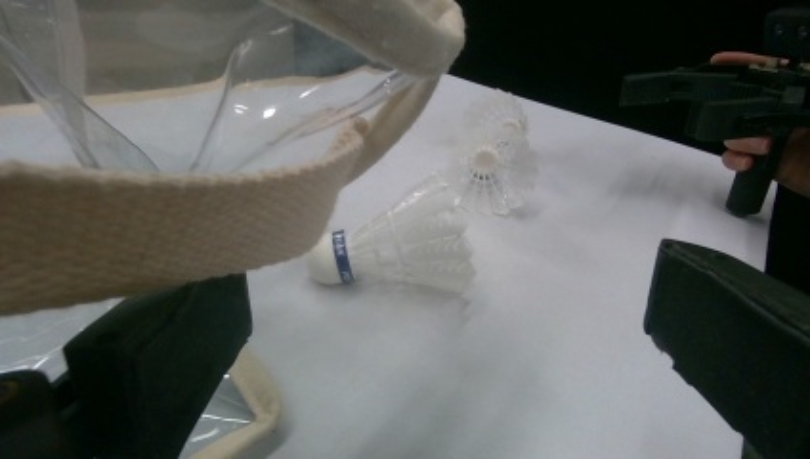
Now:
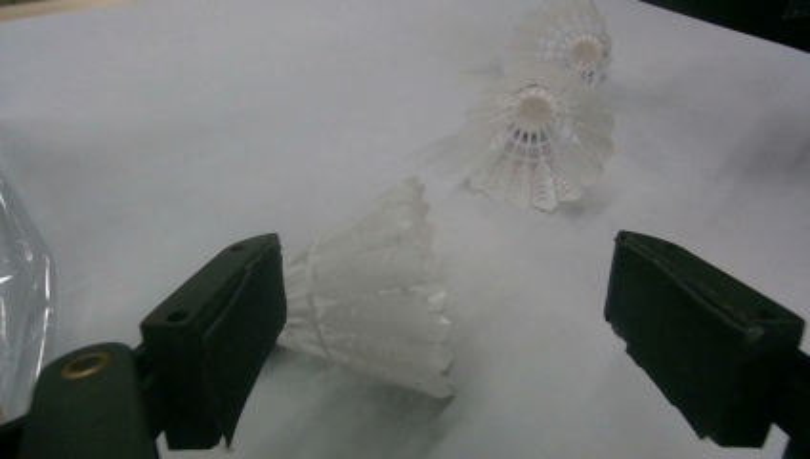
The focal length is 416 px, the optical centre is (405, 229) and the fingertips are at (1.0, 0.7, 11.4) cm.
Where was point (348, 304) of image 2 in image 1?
[424, 246]
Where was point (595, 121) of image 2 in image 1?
[527, 159]
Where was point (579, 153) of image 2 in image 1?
[519, 180]
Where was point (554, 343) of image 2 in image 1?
[523, 277]
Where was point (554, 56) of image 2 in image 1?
[491, 131]
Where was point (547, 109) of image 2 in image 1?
[493, 158]
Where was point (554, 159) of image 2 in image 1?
[502, 187]
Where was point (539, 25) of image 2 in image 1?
[479, 111]
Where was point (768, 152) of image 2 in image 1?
[633, 185]
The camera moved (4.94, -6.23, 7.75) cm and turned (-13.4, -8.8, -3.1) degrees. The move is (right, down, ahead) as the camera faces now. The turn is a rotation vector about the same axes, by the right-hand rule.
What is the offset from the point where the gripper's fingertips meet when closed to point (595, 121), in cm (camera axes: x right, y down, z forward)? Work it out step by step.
In image 1: (527, 159)
Lens distortion: small
Without the rotation = (527, 159) rotated by (13.4, 8.8, 3.1) degrees = (619, 54)
Disparity in y = 54 − 121 = -67 px
Pixels from centre = 54 − 229 = -175 px
Depth = (focal length × move down − pixels from centre × move ahead) ÷ disparity = (416 × (-6.23) − (-175) × 7.75) ÷ (-67) = (-2591.68 − (-1356.25)) ÷ (-67) = -1235.43 ÷ (-67) = 18.4 cm
Right of the camera = (x − centre x) × depth ÷ focal length = (595 − 405) × 18.4 ÷ 416 = 8.4 cm
Down from the camera = (y − centre y) × depth ÷ focal length = (121 − 229) × 18.4 ÷ 416 = -4.8 cm
From the fingertips = (right, down, depth) − fingertips = (8.4, -4.8, 18.4) − (1.0, 0.7, 11.4) = (7.4, -5.5, 7.0) cm
Between the fingers? no
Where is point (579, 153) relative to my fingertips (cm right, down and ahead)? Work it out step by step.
In image 1: (519, 180)
Lens distortion: small
Without the rotation = (519, 180) rotated by (13.4, 8.8, 3.1) degrees = (606, 79)
Disparity in y = 79 − 153 = -74 px
Pixels from centre = 79 − 229 = -150 px
Depth = (focal length × move down − pixels from centre × move ahead) ÷ disparity = (416 × (-6.23) − (-150) × 7.75) ÷ (-74) = (-2591.68 − (-1162.5)) ÷ (-74) = -1429.18 ÷ (-74) = 19.3 cm
Right of the camera = (x − centre x) × depth ÷ focal length = (579 − 405) × 19.3 ÷ 416 = 8.1 cm
Down from the camera = (y − centre y) × depth ÷ focal length = (153 − 229) × 19.3 ÷ 416 = -3.5 cm
From the fingertips = (right, down, depth) − fingertips = (8.1, -3.5, 19.3) − (1.0, 0.7, 11.4) = (7.1, -4.2, 7.9) cm
Between the fingers? no
